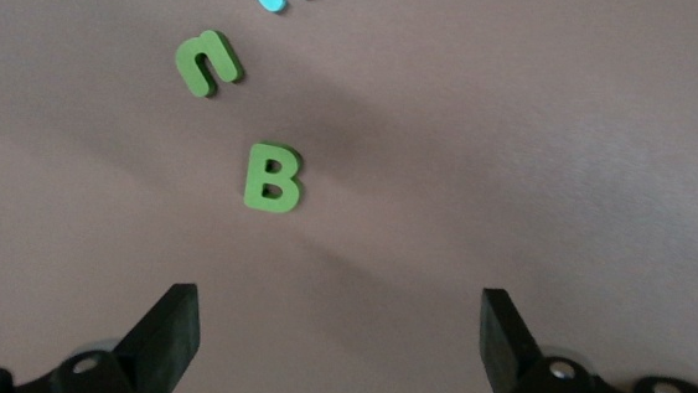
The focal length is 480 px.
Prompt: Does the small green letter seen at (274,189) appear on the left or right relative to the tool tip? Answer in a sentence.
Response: With respect to the fingers, the small green letter seen at (274,189) is located on the left.

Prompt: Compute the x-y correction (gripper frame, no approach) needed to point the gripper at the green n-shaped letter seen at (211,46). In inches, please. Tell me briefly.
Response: Move 2.3 inches to the left and 3.7 inches up.

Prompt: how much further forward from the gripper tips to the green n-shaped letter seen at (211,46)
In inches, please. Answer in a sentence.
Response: The green n-shaped letter seen at (211,46) lies ahead of the gripper tips, along the gripper axis, by 2.1 inches.

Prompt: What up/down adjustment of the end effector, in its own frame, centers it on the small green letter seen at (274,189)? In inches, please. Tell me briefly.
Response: Move the gripper 1.1 inches up.

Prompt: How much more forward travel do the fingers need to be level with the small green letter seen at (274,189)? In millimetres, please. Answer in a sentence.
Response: The approach depth from the fingertips to the small green letter seen at (274,189) is about 65 millimetres.

